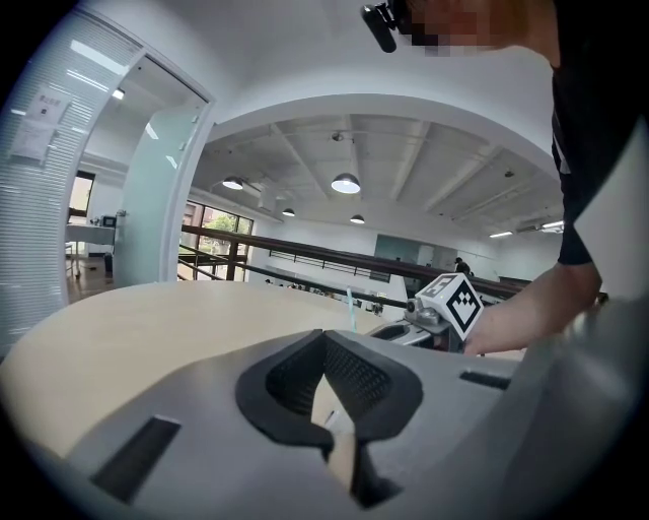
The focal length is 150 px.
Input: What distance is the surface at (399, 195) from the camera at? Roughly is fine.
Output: around 17 feet
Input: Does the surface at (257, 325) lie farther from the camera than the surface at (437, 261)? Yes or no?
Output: no
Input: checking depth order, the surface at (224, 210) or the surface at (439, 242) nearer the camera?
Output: the surface at (224, 210)
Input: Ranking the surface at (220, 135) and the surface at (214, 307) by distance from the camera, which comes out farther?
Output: the surface at (220, 135)
